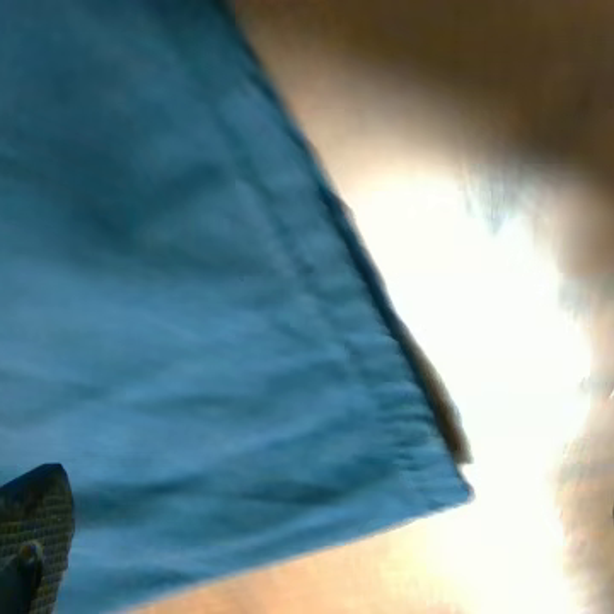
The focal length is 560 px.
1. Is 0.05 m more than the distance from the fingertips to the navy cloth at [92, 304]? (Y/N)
N
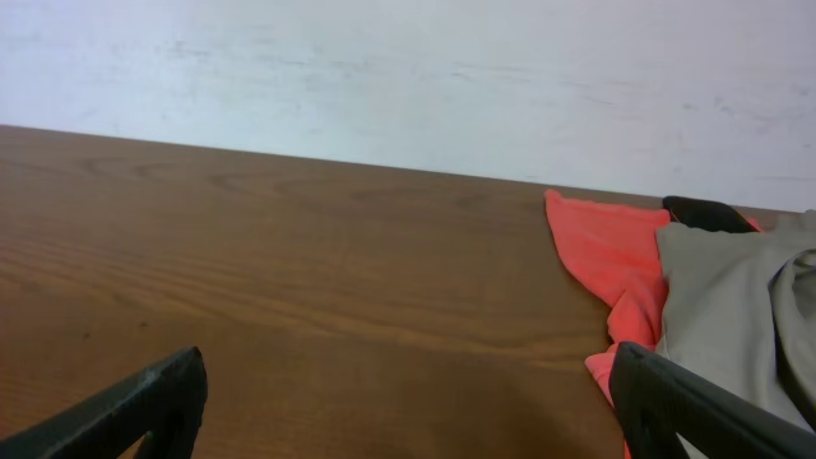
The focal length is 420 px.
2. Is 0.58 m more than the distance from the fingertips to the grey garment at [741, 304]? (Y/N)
Y
